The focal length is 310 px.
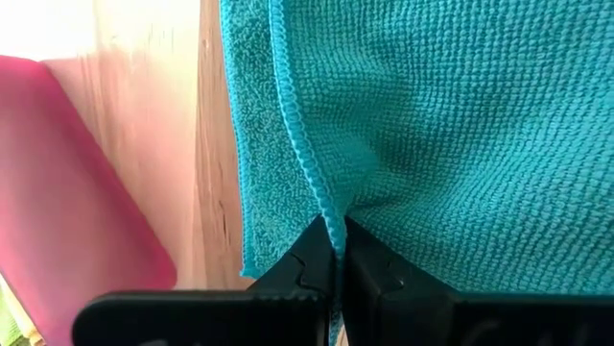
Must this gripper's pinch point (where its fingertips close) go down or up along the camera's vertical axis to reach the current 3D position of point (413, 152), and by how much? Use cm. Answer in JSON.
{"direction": "up", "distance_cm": 2.7}

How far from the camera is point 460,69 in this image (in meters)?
0.090

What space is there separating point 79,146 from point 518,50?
205 mm

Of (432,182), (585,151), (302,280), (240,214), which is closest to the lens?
(302,280)

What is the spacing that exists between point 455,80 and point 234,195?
0.331 ft

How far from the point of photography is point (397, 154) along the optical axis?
10.6 centimetres

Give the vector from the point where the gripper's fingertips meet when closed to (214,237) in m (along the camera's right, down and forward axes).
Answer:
(-0.059, 0.013, 0.048)

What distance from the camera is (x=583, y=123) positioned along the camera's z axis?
3.25 inches

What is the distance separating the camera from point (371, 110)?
0.339ft

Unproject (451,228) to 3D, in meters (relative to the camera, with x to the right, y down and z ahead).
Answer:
(0.046, 0.017, 0.099)

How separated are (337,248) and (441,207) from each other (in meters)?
0.041

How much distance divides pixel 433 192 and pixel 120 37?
15.7 centimetres

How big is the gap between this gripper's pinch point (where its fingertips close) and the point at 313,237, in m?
0.027

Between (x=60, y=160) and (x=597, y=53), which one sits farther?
(x=60, y=160)

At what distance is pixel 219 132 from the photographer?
0.137 metres

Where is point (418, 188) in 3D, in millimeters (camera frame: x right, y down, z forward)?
(37, 5, 107)

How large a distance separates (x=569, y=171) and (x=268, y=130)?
0.097m

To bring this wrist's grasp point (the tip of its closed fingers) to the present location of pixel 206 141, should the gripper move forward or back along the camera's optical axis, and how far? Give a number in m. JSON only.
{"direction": "forward", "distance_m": 0.032}

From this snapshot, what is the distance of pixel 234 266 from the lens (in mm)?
157

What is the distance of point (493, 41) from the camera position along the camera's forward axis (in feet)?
0.279

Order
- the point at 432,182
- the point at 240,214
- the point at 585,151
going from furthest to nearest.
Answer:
1. the point at 240,214
2. the point at 432,182
3. the point at 585,151

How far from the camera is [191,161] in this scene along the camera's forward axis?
0.492 feet

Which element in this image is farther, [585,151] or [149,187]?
[149,187]

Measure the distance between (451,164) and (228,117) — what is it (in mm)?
89

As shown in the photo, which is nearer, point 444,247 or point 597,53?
point 597,53

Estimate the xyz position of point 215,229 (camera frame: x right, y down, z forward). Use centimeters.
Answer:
(-4.7, 2.7, 15.6)

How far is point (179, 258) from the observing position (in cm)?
17.6
